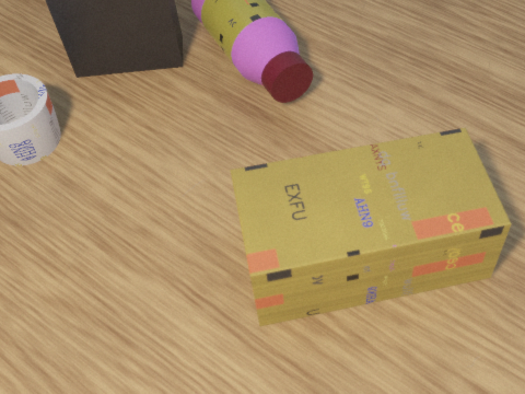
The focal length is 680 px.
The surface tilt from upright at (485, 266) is 0°.
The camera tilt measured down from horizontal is 53°.
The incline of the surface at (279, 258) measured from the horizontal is 0°.
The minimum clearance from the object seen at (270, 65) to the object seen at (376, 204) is 7.9 centimeters.
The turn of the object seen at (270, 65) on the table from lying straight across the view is 61°.
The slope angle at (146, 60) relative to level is 90°.
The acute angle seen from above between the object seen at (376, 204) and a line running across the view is 10°.
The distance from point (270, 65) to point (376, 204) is 13.3 centimeters.
